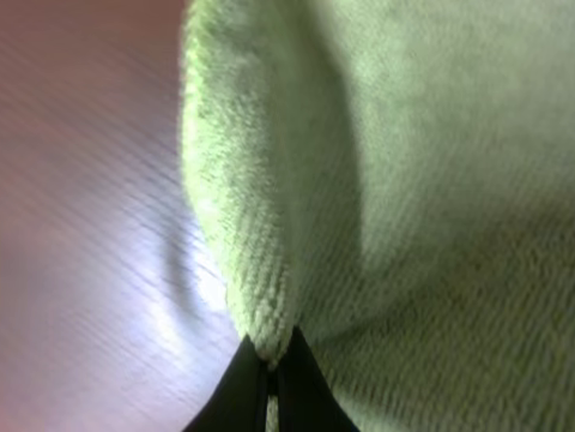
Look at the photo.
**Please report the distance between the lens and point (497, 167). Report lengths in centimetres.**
9.3 cm from the camera.

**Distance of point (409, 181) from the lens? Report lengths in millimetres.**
96 mm or so.

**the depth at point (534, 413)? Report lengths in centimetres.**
The depth is 9.9 cm.

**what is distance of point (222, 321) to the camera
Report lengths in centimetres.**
I'd estimate 11.5 cm.

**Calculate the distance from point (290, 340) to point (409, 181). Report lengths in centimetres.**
I'd say 4.7 cm.

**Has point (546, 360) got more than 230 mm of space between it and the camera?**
no

